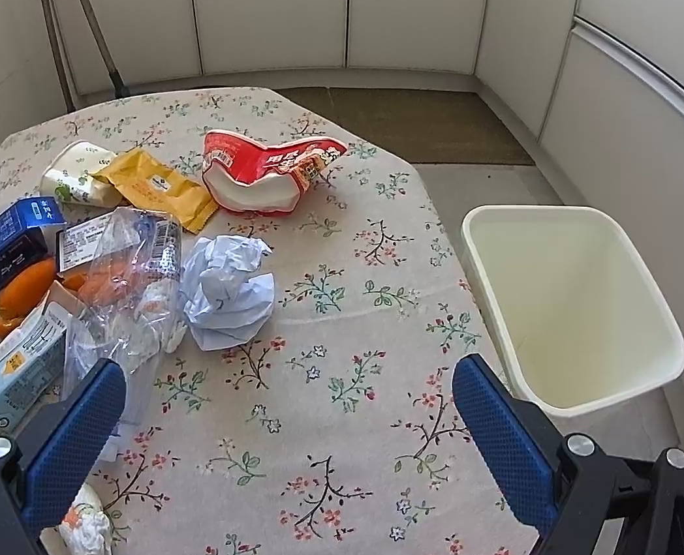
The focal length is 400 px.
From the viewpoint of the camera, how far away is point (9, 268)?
0.909 ft

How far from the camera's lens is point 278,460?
23.3 cm

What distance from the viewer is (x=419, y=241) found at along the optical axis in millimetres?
360

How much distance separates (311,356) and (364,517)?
0.394 ft

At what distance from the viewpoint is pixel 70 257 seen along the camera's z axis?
11.72 inches

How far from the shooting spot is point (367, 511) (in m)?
0.217

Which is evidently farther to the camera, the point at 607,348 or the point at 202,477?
the point at 607,348

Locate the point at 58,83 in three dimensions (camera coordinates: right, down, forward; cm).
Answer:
(-74.1, -51.3, 78.1)

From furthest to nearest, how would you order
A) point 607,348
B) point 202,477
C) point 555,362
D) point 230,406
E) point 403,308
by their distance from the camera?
point 555,362
point 607,348
point 403,308
point 230,406
point 202,477

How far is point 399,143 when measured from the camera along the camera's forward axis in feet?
3.088

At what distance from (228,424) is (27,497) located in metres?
0.203

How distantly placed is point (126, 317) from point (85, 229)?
0.136 meters

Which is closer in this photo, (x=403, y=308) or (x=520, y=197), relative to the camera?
(x=403, y=308)

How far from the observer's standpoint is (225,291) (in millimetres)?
238

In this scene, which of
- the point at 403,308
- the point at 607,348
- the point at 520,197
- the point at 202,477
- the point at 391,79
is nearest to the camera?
the point at 202,477

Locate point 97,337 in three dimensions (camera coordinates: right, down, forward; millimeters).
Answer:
(-160, 43, 230)

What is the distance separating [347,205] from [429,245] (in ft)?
0.291

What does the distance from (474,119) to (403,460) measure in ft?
3.454

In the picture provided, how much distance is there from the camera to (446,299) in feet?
1.047

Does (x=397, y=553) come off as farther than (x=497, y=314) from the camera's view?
No

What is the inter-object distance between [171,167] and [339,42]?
0.797 meters

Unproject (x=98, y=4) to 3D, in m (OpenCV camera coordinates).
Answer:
(-0.615, -0.714, 0.725)

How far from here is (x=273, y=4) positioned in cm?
85.3
